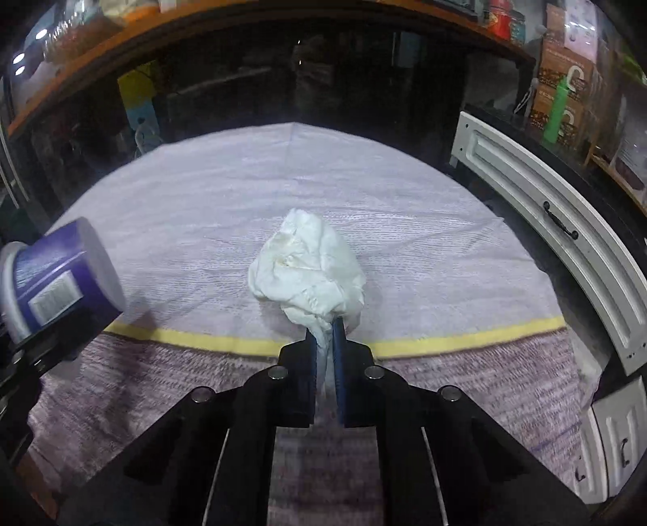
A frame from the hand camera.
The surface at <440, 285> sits 16.7 cm from the camera.
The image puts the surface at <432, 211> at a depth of 22.1 cm.
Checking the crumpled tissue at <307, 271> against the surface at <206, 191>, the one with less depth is the crumpled tissue at <307, 271>.
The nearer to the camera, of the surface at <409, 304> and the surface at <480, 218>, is the surface at <409, 304>.
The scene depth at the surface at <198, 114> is 104.6 cm.
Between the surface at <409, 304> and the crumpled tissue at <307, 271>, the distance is 7.6 cm.
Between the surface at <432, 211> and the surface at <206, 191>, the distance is 24.7 cm.
